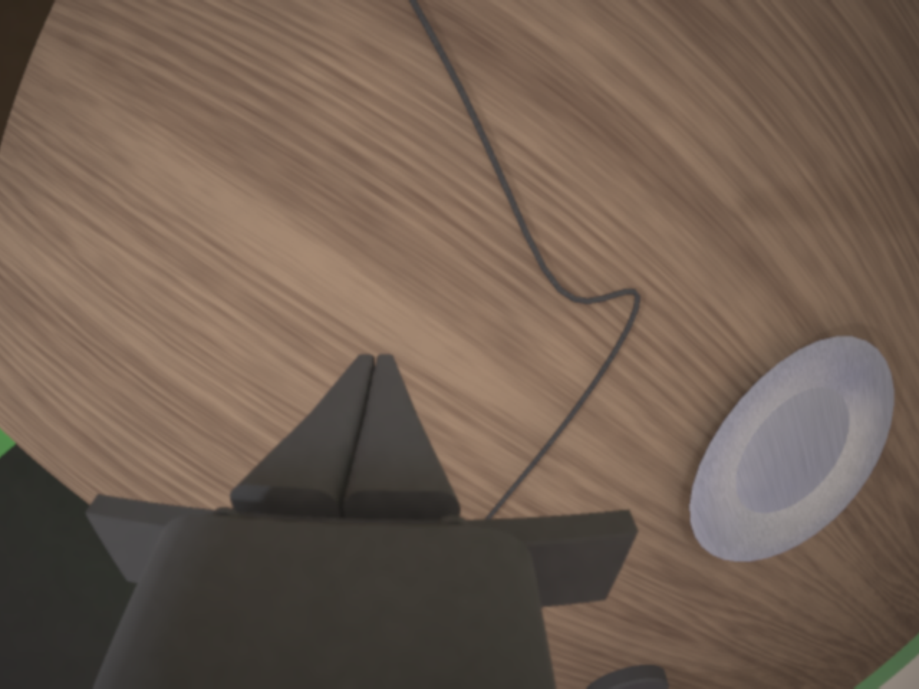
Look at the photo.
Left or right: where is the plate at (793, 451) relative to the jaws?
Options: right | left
right
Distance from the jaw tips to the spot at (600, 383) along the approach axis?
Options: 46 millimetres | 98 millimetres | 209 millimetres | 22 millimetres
98 millimetres
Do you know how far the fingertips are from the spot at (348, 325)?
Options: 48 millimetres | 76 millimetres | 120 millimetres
120 millimetres
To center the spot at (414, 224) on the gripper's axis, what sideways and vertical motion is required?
Right: 9 millimetres, up: 14 millimetres
